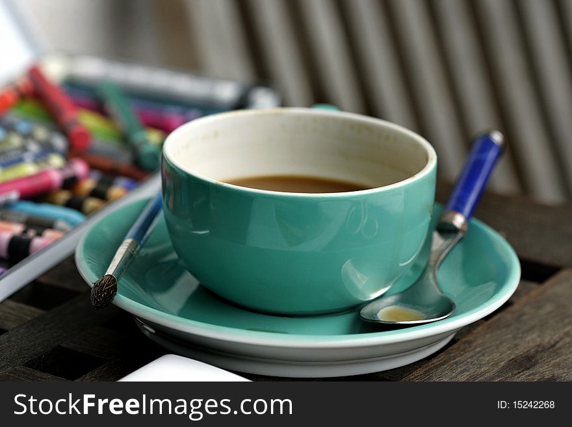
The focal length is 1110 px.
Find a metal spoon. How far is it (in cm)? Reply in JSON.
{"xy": [441, 244], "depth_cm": 44.1}
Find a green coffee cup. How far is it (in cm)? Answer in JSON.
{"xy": [292, 223], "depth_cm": 36.7}
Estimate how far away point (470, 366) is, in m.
0.39
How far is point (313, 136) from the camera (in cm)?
44.3
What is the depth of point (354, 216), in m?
0.37
